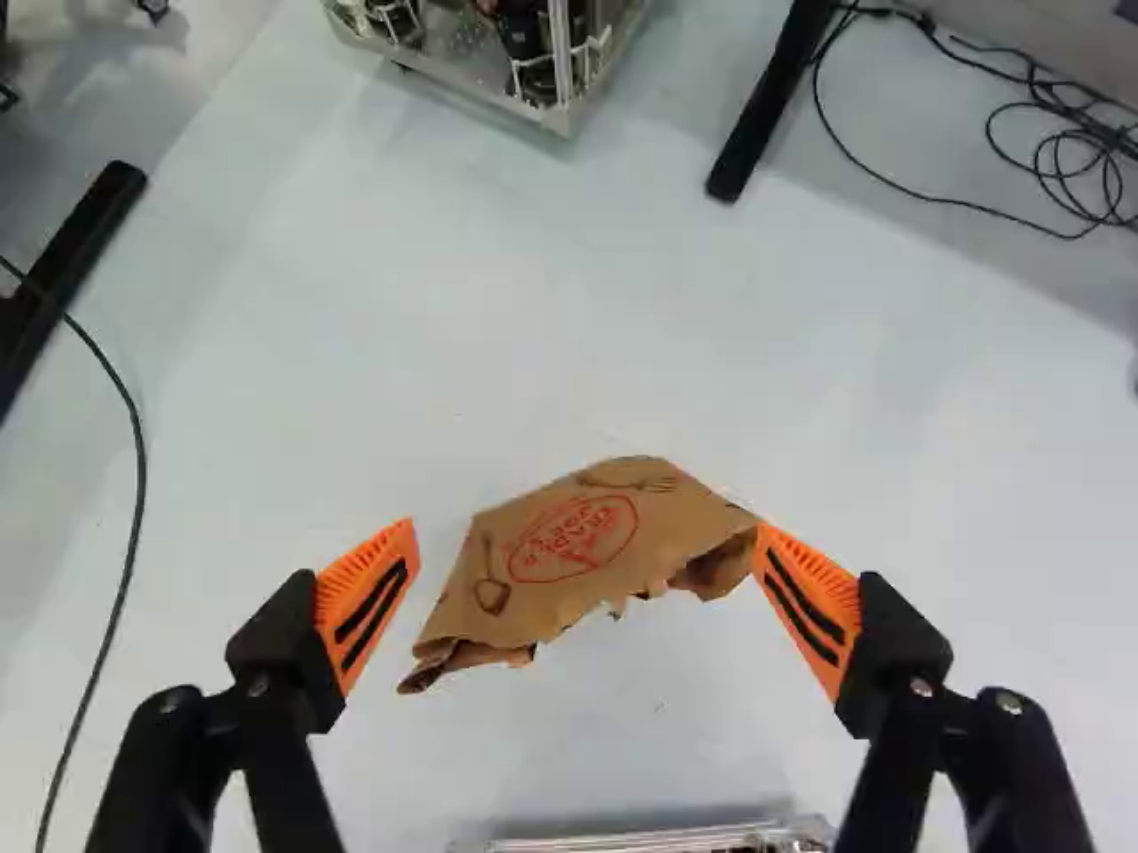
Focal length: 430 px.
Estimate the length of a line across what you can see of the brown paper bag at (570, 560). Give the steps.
Actual size ≈ 32.7 cm
Opposite edges: (434, 608), (731, 504)
Apparent size = √((731 - 434)² + (608 - 504)²) = 315 px
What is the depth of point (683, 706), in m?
0.68
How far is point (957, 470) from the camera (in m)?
0.71
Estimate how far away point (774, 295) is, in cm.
76.4
